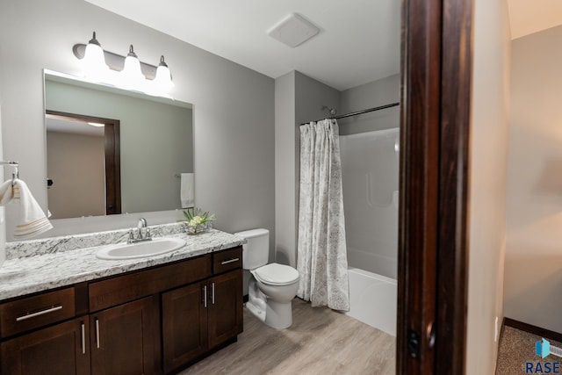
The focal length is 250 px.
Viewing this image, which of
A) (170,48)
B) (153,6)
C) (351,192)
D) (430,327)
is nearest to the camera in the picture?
(430,327)

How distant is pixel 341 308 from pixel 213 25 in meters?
2.75

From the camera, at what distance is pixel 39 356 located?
3.77ft

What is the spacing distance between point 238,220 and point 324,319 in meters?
1.26

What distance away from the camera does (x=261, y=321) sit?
228 centimetres

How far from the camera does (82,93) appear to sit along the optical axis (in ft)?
5.65

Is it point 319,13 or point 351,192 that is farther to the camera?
point 351,192

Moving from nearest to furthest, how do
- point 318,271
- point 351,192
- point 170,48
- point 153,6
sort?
point 153,6, point 170,48, point 318,271, point 351,192

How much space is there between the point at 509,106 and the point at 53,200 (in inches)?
141

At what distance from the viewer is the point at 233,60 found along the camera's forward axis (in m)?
2.49

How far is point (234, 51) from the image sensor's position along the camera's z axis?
7.63 feet

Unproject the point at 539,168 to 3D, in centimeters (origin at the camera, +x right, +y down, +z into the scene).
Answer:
(212, -16, 203)

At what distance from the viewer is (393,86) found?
113 inches

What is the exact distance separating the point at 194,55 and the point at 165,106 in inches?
22.4

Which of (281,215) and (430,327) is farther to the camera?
(281,215)

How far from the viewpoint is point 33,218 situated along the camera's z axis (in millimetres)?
1272

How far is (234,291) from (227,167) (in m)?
1.18

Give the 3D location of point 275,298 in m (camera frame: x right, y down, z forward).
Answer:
(-0.05, 0.95, 2.12)

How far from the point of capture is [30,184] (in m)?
1.54

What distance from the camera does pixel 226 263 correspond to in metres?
1.87

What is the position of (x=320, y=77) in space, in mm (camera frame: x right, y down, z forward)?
(462, -1297, 2918)

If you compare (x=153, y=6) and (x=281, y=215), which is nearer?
(x=153, y=6)

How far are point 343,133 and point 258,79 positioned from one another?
129cm
